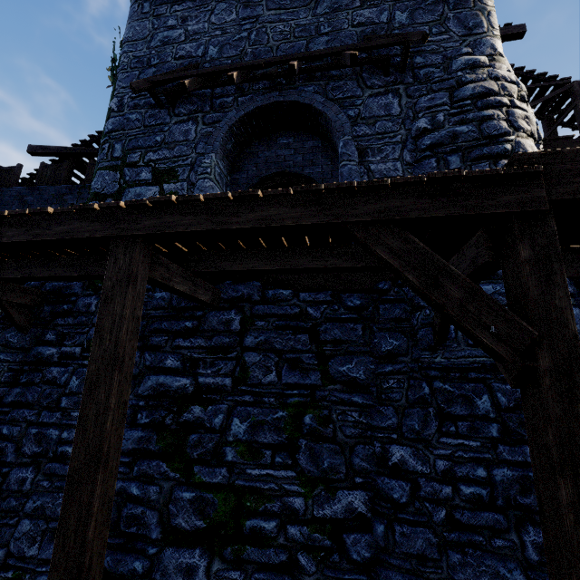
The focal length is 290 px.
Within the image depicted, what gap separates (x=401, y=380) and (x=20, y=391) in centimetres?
679

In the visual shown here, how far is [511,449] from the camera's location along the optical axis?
3.77m

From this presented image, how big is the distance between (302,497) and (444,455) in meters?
2.04

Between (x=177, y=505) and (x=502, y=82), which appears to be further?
(x=502, y=82)

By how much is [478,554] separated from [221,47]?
11.1m

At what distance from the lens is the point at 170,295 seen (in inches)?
227

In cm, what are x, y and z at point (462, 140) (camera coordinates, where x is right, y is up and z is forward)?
(329, 284, 552)

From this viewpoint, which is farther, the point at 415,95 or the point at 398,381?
the point at 415,95

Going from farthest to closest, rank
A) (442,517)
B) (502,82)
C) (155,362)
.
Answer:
(502,82) > (155,362) > (442,517)

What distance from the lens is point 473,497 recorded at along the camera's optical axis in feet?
12.0

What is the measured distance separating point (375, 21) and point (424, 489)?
31.2ft

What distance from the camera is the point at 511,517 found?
3525 millimetres

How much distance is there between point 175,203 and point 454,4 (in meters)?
8.21

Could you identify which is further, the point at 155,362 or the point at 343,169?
the point at 343,169

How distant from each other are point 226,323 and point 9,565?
4.70 meters

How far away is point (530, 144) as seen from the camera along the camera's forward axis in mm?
5406

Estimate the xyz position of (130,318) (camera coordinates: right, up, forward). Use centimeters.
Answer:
(-167, -30, 304)

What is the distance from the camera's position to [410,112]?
6.08m

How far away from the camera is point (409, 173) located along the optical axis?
19.0 feet

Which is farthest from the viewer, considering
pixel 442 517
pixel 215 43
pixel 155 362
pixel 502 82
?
pixel 215 43

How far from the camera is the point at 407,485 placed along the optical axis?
3.87 metres

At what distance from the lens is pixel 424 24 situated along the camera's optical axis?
660 cm

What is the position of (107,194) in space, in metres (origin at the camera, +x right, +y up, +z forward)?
(-4.49, 2.35, 7.14)
